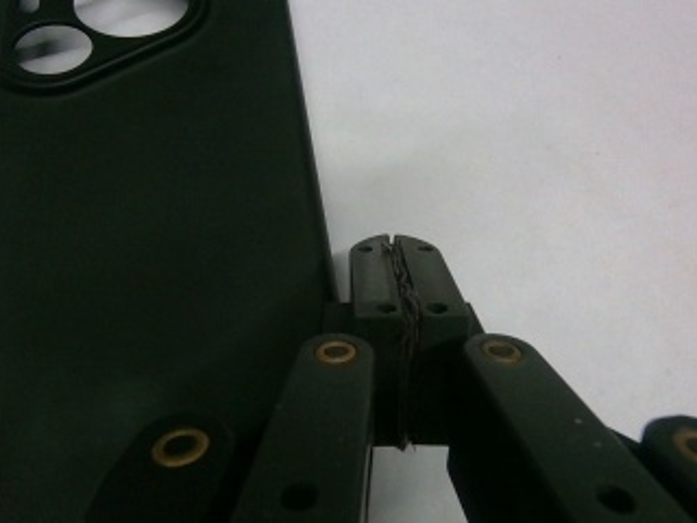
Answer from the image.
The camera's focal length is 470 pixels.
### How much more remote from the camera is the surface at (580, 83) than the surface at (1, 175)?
5.3 centimeters

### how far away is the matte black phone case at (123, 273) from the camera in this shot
9.4 centimeters

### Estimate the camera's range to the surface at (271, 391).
8.8 centimeters

